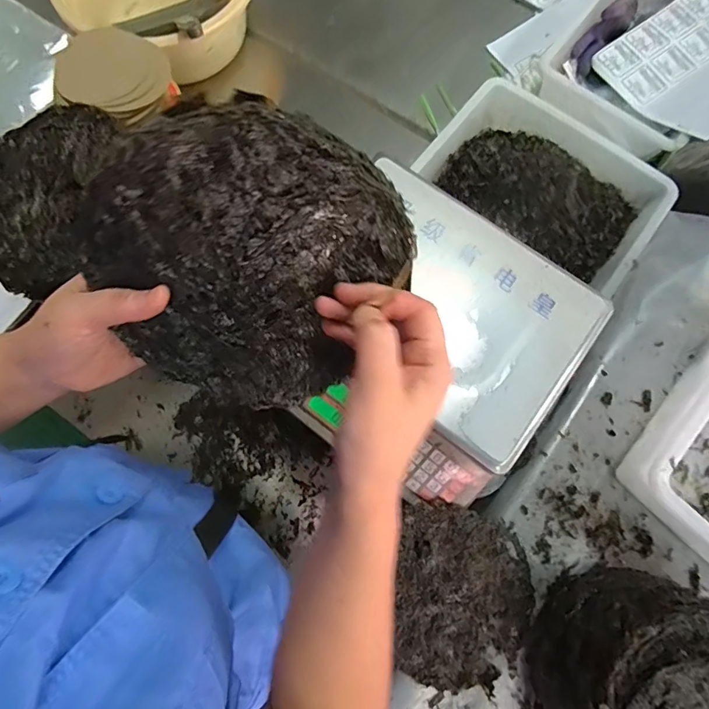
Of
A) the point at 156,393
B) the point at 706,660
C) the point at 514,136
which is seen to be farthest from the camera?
the point at 514,136

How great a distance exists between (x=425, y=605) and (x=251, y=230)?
0.457 metres

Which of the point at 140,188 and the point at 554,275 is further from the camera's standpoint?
the point at 554,275

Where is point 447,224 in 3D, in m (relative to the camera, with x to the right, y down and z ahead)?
(0.107, -0.150, 0.524)

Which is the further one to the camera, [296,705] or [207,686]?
[296,705]

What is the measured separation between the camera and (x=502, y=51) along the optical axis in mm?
927

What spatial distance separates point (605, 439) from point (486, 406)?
0.661 ft

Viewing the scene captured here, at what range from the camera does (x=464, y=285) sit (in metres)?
0.515

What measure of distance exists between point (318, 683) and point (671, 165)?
2.950 ft

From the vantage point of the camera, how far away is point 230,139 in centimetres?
23.4

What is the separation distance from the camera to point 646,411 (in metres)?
0.577

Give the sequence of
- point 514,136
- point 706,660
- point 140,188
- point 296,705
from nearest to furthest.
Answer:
point 140,188
point 296,705
point 706,660
point 514,136

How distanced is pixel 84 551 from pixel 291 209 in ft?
0.748

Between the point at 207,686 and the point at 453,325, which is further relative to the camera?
the point at 453,325

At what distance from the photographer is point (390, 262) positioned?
11.70 inches

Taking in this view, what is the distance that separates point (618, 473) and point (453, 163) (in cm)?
54.3

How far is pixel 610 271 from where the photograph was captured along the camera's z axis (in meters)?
0.720

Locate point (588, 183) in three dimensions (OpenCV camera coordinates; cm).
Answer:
(39.5, -28.8, 76.9)

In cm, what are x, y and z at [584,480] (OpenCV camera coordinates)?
(28.4, 15.6, 56.2)

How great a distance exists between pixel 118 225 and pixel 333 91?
0.779 metres

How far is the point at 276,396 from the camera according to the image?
0.347 meters

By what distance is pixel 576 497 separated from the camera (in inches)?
21.99

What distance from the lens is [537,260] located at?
0.513 metres
